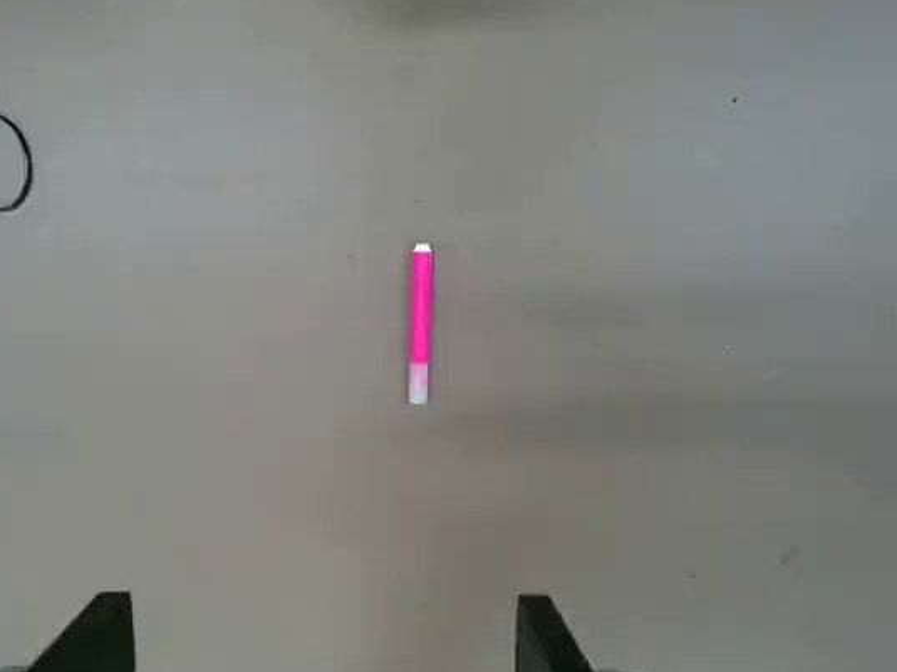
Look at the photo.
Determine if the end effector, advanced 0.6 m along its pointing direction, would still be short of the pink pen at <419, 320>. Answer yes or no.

no

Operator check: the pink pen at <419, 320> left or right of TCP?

right

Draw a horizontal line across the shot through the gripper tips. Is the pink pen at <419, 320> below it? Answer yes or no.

no

